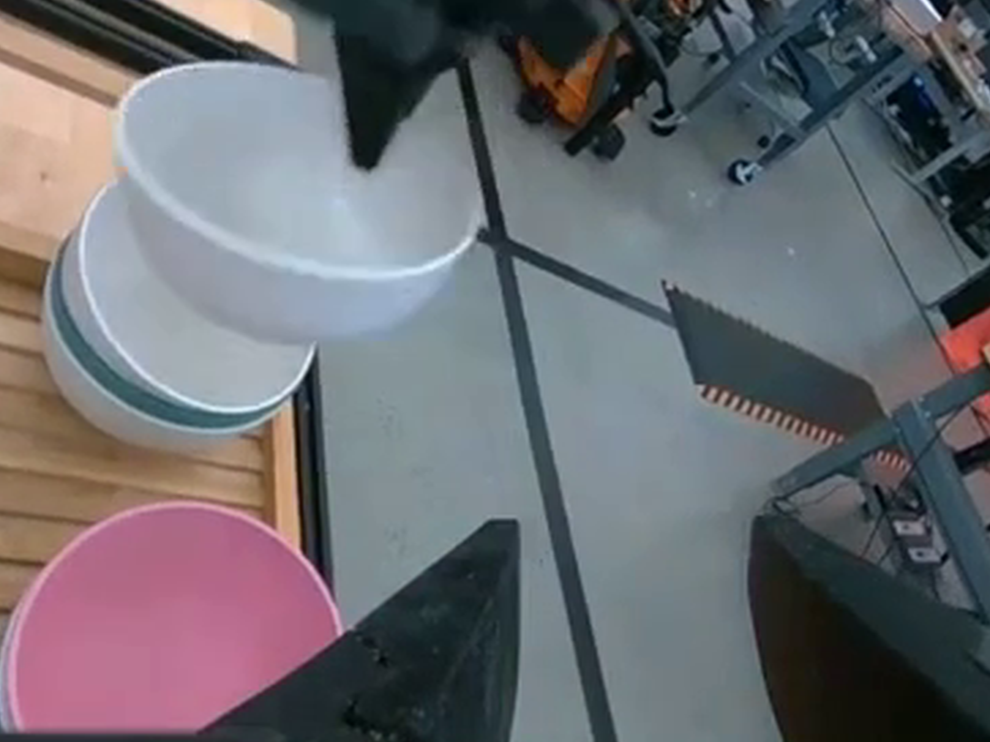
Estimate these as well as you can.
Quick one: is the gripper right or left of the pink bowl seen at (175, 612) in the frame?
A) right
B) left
A
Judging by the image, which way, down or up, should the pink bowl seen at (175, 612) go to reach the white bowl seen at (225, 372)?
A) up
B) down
A
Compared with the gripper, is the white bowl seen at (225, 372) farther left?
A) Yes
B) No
A
